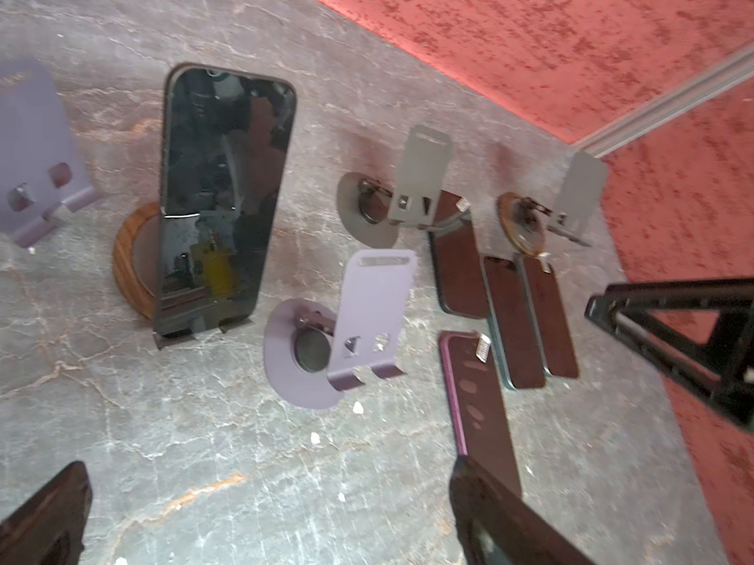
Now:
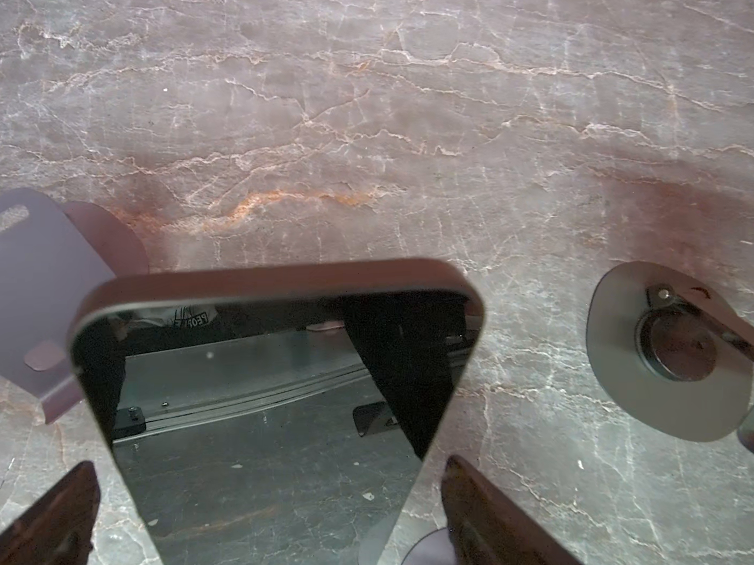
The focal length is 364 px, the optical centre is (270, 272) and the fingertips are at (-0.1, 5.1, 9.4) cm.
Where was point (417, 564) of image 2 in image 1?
[276, 319]
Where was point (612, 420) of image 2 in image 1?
[351, 243]
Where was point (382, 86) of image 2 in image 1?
[219, 63]
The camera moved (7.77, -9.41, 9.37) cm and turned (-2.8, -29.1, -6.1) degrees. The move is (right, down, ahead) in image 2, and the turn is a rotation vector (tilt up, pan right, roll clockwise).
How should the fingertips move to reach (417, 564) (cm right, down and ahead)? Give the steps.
Same point in image 1: (276, 319)
Lens distortion: small
Corrected for the turn = (276, 319) rotated by (2.8, 29.1, 6.1) degrees = (474, 318)
Parallax in y = 318 - 564 = -246 px
Pixels from centre = 318 - 272 = 46 px
Depth = (focal length · move down - pixels from centre · move ahead) / parallax = (364 · (-9.41) - 46 · 9.37) / (-246) = (-3425.24 - 431.02) / (-246) = -3856.26 / (-246) = 15.7 cm
Right of the camera ≈ 6.4 cm
Down from the camera ≈ 11.9 cm
From the fingertips = (right, down, depth) - fingertips = (6.4, 11.9, 15.7) - (-0.1, 5.1, 9.4) = (6.5, 6.8, 6.3) cm
Would closing now pinch that exact spot? no
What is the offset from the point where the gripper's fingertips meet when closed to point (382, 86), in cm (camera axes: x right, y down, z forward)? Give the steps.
Same point in image 1: (219, 63)
Lens distortion: small, but non-square pixels can throw off triangulation
Estimated depth ≈ 23.1 cm
Right of the camera ≈ 7.2 cm
Down from the camera ≈ -11.1 cm
From the fingertips = (right, down, depth) - fingertips = (7.2, -11.1, 23.1) - (-0.1, 5.1, 9.4) = (7.3, -16.2, 13.7) cm
Would closing now pinch that exact spot? no
